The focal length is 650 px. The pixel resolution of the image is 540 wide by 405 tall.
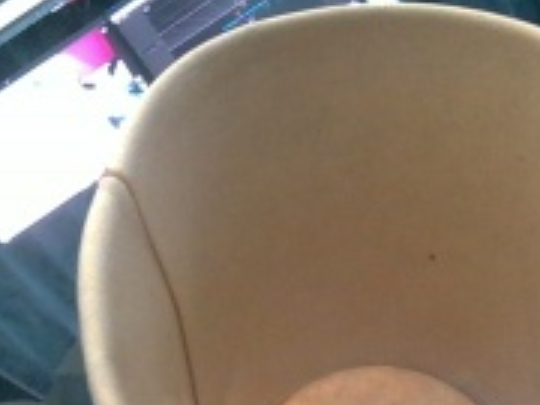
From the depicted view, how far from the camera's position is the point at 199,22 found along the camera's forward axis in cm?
190.1

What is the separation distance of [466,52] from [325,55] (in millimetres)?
19

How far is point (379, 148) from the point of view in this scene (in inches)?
3.95

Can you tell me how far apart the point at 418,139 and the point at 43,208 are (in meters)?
1.991

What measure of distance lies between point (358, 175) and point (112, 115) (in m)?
1.893

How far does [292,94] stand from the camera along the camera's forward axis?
0.093m

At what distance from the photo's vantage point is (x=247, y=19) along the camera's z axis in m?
1.916

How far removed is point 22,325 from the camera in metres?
2.331

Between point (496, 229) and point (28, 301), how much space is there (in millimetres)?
2397

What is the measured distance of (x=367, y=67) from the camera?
0.093m

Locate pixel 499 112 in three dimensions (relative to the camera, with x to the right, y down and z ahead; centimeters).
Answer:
(3.2, -1.3, 9.0)

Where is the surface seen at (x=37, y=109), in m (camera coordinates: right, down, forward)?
(-0.643, -0.255, 1.887)

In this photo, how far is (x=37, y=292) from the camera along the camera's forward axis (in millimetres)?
2298

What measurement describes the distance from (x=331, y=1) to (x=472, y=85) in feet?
6.312

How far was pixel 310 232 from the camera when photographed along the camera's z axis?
0.110m

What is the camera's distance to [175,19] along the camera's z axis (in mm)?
1890

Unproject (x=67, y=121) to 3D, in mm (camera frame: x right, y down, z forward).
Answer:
(-568, -225, 1912)

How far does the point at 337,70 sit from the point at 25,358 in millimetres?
2512
